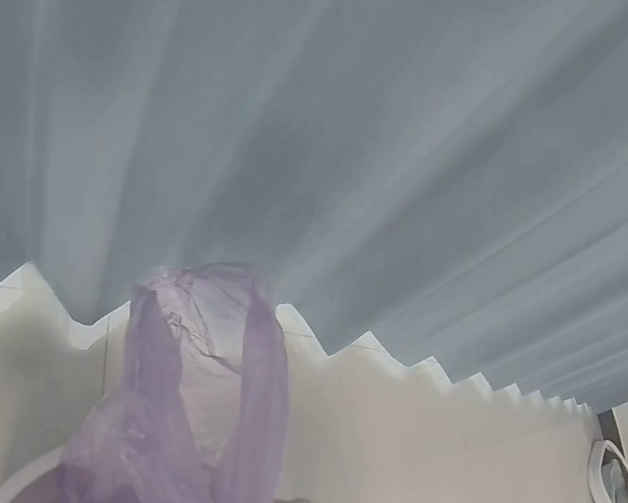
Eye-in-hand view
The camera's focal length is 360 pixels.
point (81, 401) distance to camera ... 14 inches.
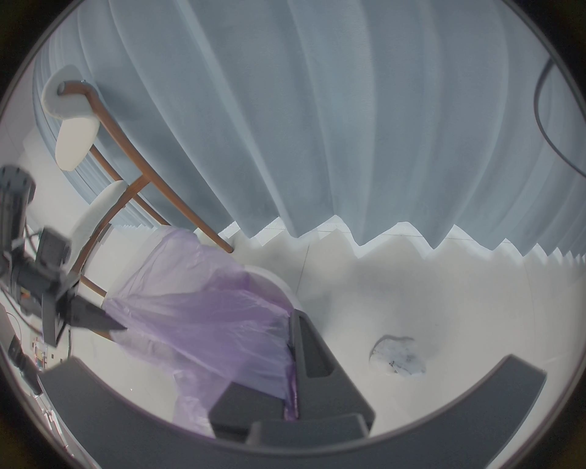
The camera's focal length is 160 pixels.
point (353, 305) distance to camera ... 14 inches.
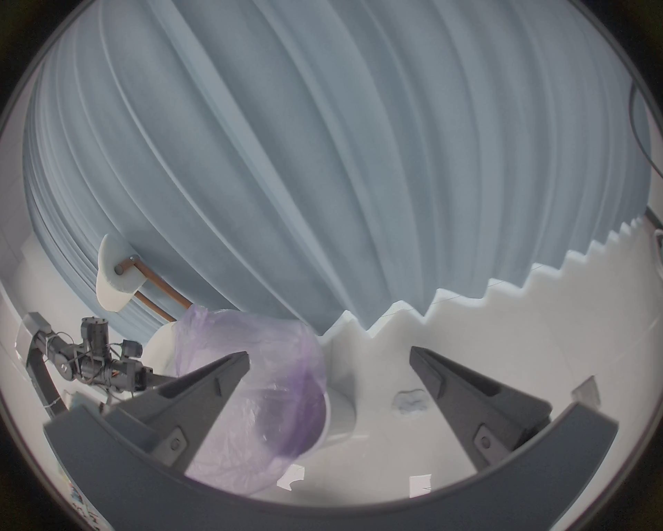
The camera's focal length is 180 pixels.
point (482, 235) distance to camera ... 14 inches.
